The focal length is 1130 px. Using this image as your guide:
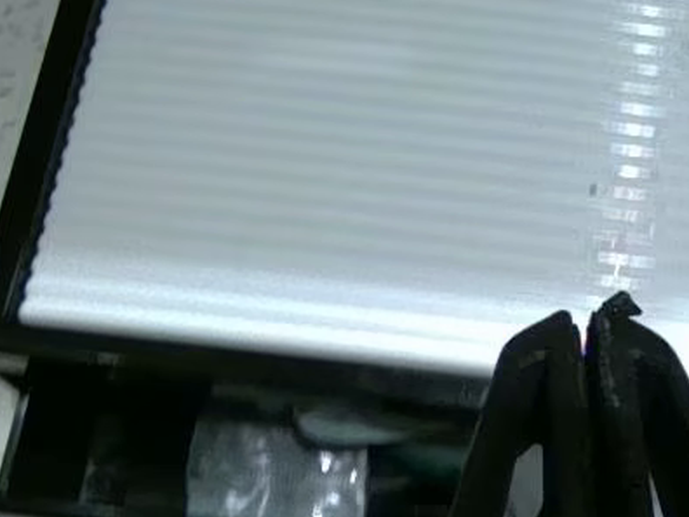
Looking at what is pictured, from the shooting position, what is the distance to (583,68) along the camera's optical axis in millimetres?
245

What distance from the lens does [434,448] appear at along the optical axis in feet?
0.771

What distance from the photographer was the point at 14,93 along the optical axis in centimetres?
33.5

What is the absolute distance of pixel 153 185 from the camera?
9.48 inches

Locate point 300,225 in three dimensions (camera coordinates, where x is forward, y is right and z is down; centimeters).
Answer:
(23.3, -0.8, -0.6)

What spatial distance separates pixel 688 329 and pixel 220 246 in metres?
0.094

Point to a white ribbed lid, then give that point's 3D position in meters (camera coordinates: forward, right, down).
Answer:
[524, 98], at (0.243, 0.039, -0.034)

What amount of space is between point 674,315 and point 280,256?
0.259ft

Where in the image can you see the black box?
(524, 498)

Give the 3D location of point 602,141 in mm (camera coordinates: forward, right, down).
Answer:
(236, 54, -24)

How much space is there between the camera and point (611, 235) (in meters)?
0.226

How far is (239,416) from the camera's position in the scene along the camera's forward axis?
0.254 meters

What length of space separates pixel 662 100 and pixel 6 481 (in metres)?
0.155

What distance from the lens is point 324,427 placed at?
23.3cm

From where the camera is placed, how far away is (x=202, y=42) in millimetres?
256
